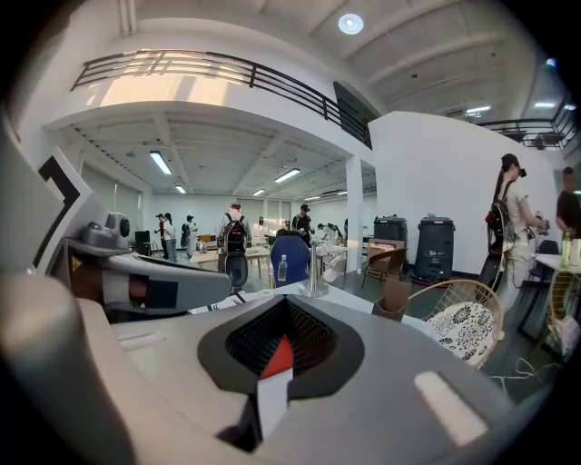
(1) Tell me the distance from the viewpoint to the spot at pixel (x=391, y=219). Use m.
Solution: The depth of the spot at pixel (x=391, y=219) is 2.03 metres.
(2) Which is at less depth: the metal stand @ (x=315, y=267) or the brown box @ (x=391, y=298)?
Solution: Between the metal stand @ (x=315, y=267) and the brown box @ (x=391, y=298), the one that comes first in depth is the brown box.
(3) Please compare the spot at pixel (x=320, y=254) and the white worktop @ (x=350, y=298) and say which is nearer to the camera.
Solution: Of the two, the spot at pixel (x=320, y=254) and the white worktop @ (x=350, y=298), the one nearest the camera is the white worktop @ (x=350, y=298).
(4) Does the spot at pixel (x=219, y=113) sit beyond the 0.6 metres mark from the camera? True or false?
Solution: True
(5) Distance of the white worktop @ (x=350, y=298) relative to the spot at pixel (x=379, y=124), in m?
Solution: Straight-line distance, the spot at pixel (x=379, y=124) to the white worktop @ (x=350, y=298): 3.88 metres.
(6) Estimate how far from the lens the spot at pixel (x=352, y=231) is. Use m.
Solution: The camera depth at the spot at pixel (x=352, y=231) is 2.47 metres.
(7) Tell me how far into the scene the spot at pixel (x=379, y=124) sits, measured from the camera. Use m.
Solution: The spot at pixel (x=379, y=124) sits 2.45 metres from the camera.
